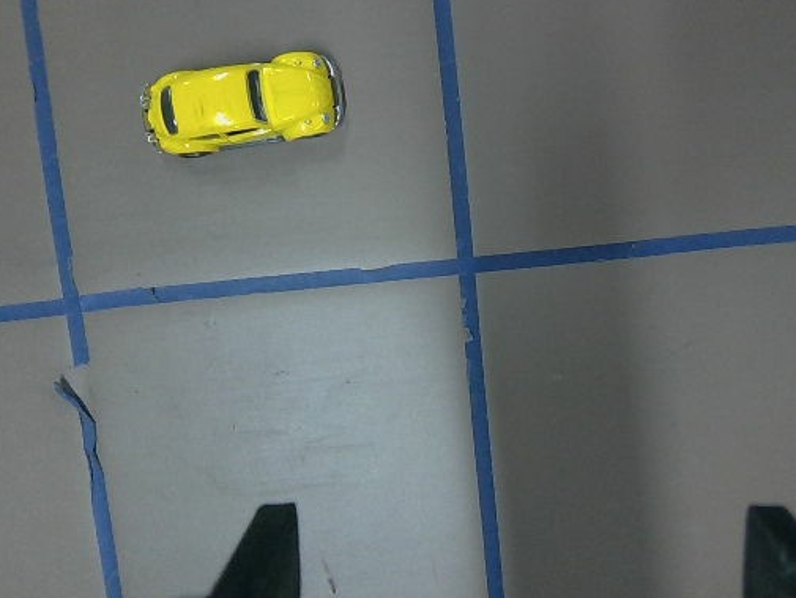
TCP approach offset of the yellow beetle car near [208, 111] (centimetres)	25.5
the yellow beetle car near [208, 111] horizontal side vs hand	left
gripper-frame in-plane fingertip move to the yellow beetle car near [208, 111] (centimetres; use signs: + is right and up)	[-15.2, 11.1]
